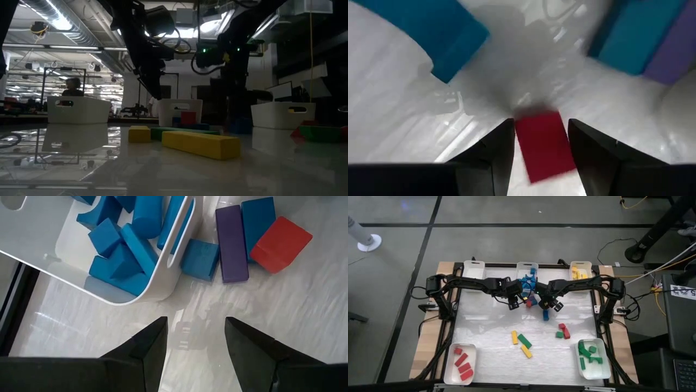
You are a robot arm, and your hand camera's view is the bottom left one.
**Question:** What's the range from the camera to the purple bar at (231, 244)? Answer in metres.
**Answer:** 0.173 m

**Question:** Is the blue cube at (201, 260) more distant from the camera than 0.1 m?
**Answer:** yes

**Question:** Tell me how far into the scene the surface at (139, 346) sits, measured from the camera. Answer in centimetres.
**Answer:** 6.8 cm

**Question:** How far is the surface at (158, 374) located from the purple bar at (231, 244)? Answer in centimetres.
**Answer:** 14.1 cm

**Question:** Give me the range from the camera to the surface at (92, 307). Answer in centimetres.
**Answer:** 22.1 cm

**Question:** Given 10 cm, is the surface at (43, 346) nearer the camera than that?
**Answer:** no

